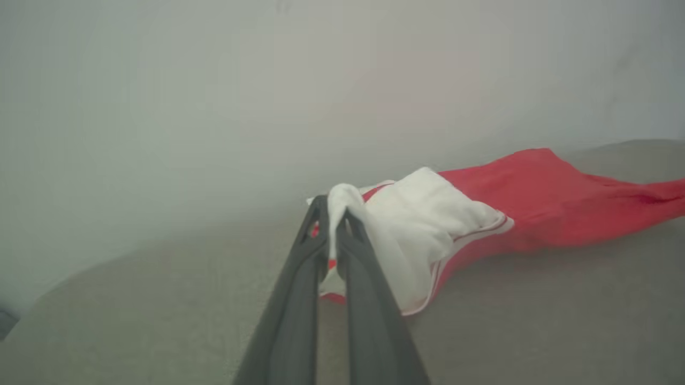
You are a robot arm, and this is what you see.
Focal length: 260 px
What's the camera's distance to point <198, 136>?
A) 44.4 cm B) 31.2 cm C) 22.0 cm D) 63.0 cm

A)

What's the camera's distance to point <88, 312>?
A) 18.3 cm B) 26.0 cm C) 36.9 cm D) 12.9 cm

B)

What's the camera's distance to point <481, 60>?
A) 69.2 cm B) 46.4 cm C) 103.2 cm D) 31.1 cm

B)

